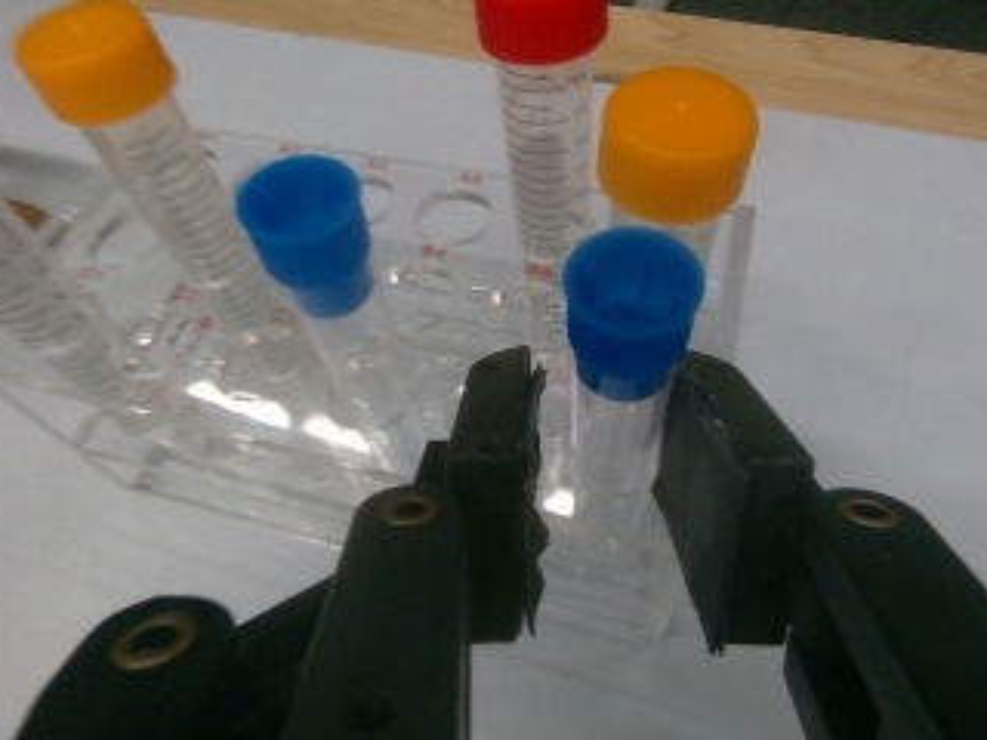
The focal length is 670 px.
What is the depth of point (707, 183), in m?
0.087
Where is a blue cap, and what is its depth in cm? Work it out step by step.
Pixel: (300, 198)
Edges: (291, 157), (319, 315)
Size in the image = sqrt((319 - 291)**2 + (315 - 157)**2) = 160 px
Physical size ~ 2.2 cm
Distance from the camera = focal length * physical size / size in the image = 670 * 2.2 / 160 = 9.2 cm
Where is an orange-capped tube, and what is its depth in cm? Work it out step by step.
Pixel: (680, 121)
Edges: (601, 122), (741, 180)
Size in the image = sqrt((741 - 601)**2 + (180 - 122)**2) = 152 px
Physical size ~ 2.0 cm
Distance from the camera = focal length * physical size / size in the image = 670 * 2.0 / 152 = 8.8 cm
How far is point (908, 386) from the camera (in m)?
0.204
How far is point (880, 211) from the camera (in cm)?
24.2
